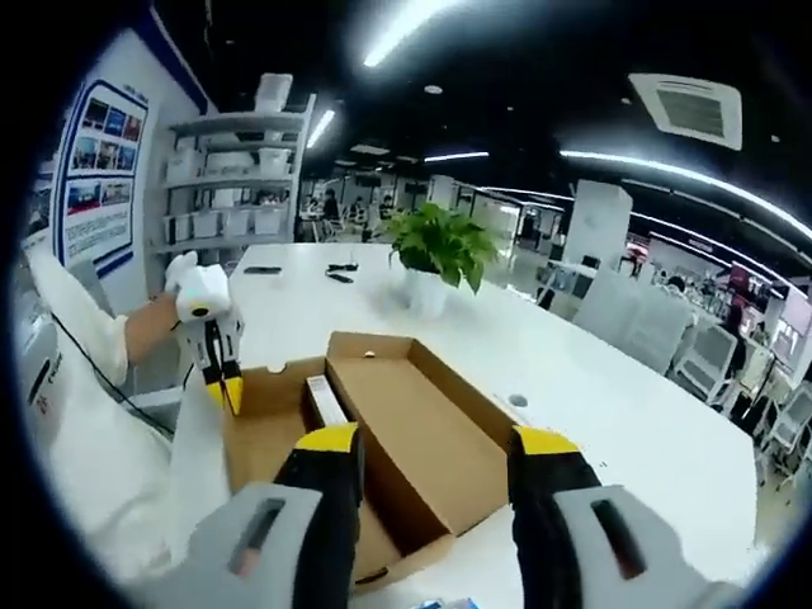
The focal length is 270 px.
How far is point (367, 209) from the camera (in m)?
5.481
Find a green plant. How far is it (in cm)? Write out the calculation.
Pixel: (440, 241)
Edges: (428, 272), (452, 212)
Span in the image = √((452 - 428)² + (272 - 212)²) = 65 px
Real span ≈ 19.1 cm
Distance = focal length · real span / span in the image = 270 · 19.1 / 65 = 79.3 cm
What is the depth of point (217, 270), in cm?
27.5
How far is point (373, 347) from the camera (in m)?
0.416
